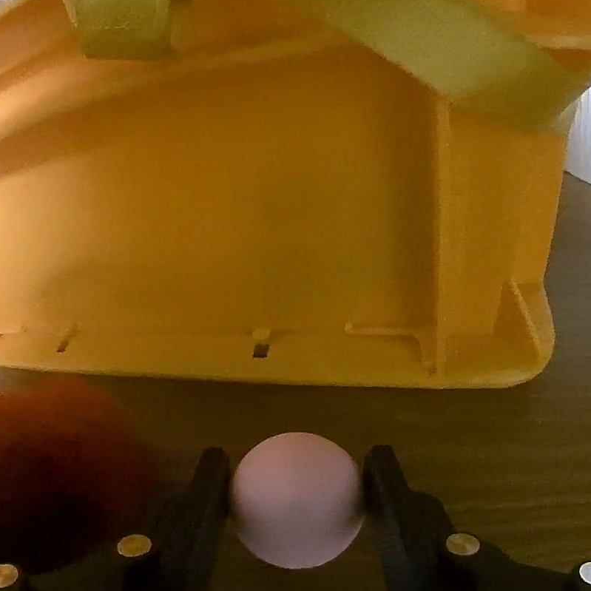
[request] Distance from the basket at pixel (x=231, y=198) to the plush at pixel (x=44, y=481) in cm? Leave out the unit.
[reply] 9.6
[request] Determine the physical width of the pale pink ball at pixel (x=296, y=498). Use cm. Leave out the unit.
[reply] 3.1
